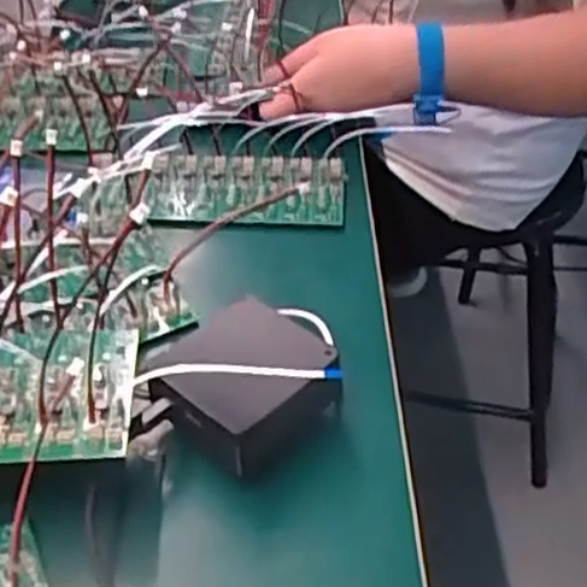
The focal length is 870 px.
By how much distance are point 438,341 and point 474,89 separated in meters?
0.917

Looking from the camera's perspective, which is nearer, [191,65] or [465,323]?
[191,65]

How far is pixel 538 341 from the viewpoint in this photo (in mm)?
1235

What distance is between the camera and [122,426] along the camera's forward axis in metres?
0.403

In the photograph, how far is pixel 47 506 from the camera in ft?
1.397

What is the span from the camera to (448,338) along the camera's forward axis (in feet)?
5.079

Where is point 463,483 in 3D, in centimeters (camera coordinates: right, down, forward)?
(24.2, 27.2, 124.6)

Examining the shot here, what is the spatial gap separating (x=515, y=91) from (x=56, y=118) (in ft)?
1.178

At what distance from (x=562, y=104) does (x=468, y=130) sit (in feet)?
0.687

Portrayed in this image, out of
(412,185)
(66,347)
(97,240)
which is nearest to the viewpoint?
(66,347)

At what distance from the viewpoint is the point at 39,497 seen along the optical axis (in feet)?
1.388

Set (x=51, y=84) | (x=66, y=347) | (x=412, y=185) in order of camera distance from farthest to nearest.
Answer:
(x=412, y=185), (x=51, y=84), (x=66, y=347)

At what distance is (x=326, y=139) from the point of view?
630 millimetres

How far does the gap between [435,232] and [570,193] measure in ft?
0.741

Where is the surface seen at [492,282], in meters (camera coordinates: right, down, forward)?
(0.341, -0.018, 1.505)

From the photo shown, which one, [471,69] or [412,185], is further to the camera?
[412,185]

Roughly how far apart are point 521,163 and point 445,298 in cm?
57.8

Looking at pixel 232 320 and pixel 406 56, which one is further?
pixel 406 56

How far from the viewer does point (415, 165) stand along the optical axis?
918 mm

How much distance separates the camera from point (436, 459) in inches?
48.33

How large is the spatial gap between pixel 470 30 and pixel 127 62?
0.293m

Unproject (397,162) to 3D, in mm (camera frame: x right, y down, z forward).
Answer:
(107, -136, 908)

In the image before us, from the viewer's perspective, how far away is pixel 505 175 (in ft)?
3.146
